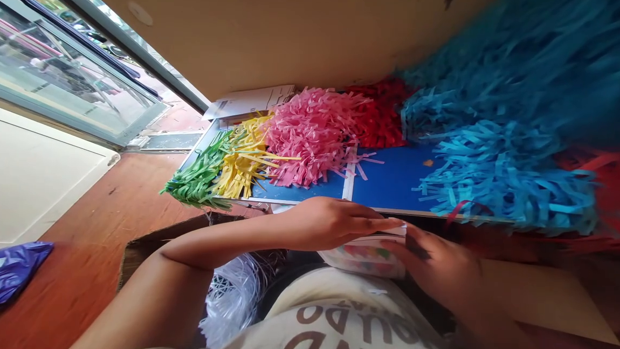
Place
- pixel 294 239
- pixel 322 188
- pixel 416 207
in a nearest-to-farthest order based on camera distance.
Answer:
1. pixel 294 239
2. pixel 416 207
3. pixel 322 188

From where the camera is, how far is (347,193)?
0.402 metres

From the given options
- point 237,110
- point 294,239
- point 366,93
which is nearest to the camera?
point 294,239

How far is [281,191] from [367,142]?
0.972 feet

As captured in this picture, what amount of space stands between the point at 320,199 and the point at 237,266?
0.457 metres

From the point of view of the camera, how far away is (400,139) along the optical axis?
437 millimetres

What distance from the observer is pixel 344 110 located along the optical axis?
18.81 inches

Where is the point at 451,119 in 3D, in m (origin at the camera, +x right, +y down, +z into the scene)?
(0.337, -0.173, 0.397)

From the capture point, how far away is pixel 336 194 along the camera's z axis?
0.409 meters

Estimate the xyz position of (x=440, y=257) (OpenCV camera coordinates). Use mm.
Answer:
(137, 116, 169)

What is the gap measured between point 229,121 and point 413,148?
668 mm

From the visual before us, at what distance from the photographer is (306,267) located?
399 mm

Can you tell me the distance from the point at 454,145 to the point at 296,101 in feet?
1.419

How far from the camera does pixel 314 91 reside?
483mm

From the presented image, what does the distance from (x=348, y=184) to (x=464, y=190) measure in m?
0.232

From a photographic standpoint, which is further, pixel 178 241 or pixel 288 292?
pixel 288 292

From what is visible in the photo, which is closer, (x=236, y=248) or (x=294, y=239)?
(x=294, y=239)

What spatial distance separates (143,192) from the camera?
134.8cm

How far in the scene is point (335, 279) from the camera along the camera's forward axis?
0.332 meters

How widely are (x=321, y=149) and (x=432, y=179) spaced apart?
276 mm

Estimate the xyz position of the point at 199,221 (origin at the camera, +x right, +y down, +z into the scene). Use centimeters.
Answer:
(-37.1, 21.3, 58.3)

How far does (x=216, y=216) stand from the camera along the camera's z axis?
58.7 cm

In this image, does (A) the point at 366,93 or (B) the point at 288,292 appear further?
(A) the point at 366,93
